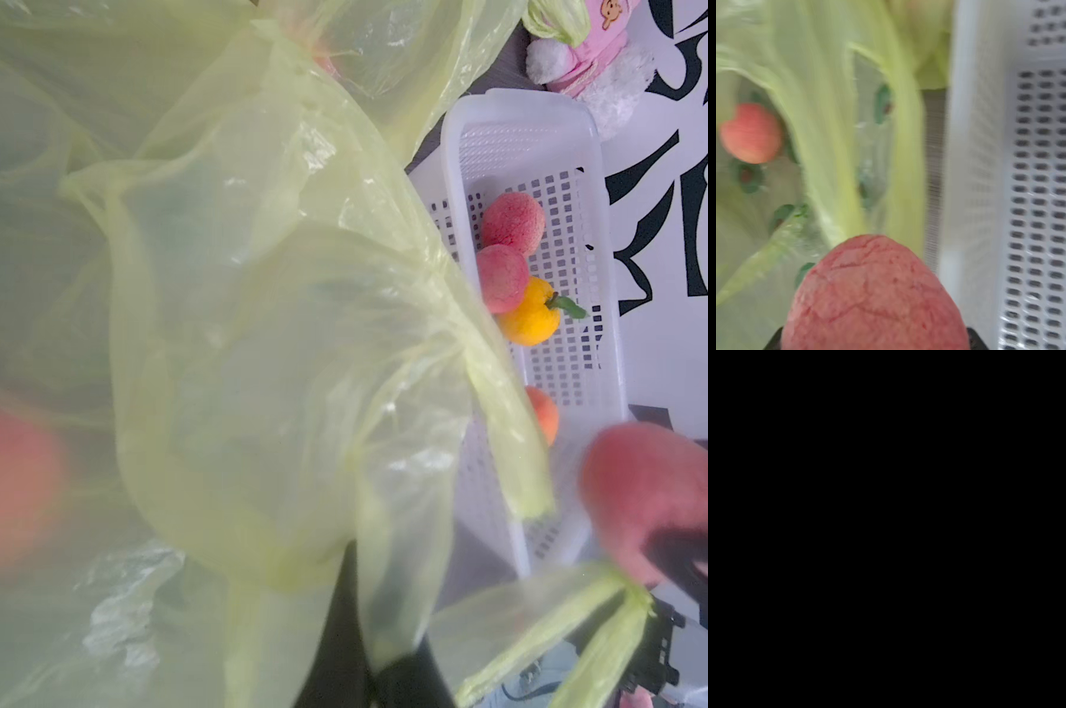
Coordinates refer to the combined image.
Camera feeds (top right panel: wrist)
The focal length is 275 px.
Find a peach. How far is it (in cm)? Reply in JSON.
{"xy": [876, 319], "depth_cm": 6.8}
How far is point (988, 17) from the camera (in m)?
0.179
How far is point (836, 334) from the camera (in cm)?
6.7
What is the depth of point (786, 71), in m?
0.147
